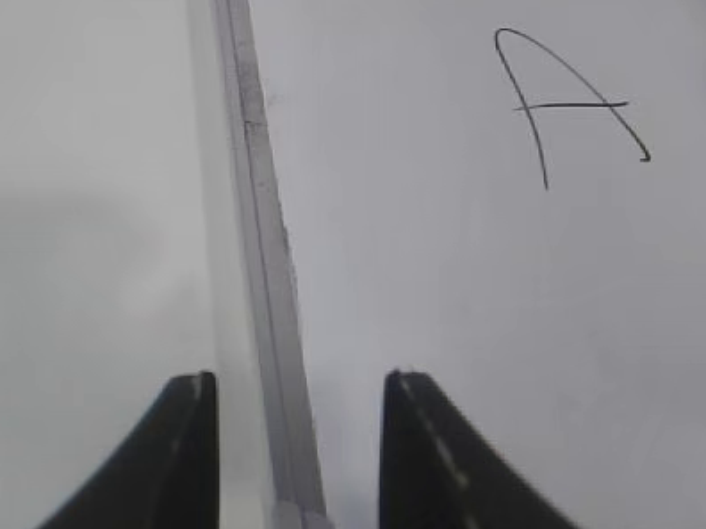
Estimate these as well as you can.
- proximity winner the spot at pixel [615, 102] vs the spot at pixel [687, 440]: spot at pixel [687, 440]
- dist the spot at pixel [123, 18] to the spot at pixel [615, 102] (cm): 26.0
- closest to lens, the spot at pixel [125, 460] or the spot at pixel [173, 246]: spot at pixel [125, 460]
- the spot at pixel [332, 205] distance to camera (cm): 39.5
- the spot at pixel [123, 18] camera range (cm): 46.3
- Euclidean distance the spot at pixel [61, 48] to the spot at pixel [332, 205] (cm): 17.6
